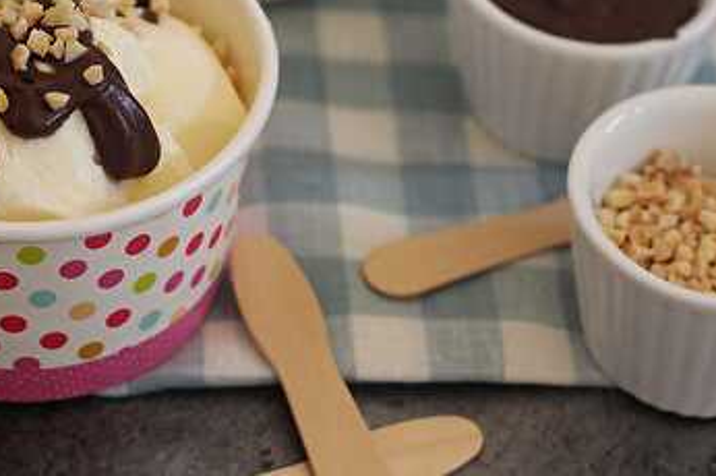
Report the depth value at the wooden spoon at (x=464, y=251). Measure in mm. Answer in JSON. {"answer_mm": 482}
Give the depth of the fluted white ramekin at (x=549, y=65) relative to the camera. Measure in mm. Answer in JSON. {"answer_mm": 497}
Give me the depth of the spot at pixel (x=63, y=195). Measure in mm. Answer in JSON. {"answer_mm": 421}
